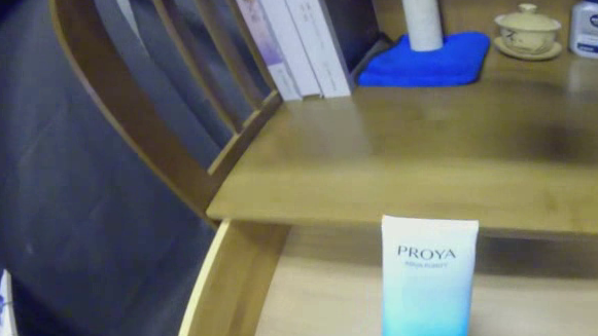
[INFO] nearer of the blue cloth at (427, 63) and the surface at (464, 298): The surface at (464, 298)
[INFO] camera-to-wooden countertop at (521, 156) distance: 0.216 metres
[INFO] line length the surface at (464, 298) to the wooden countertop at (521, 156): 0.178 metres
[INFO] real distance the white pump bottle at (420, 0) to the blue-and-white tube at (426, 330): 0.421 metres
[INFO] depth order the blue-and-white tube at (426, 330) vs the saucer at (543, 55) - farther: The saucer
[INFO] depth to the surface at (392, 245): 0.113 metres
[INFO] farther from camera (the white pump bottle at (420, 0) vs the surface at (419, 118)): The white pump bottle at (420, 0)
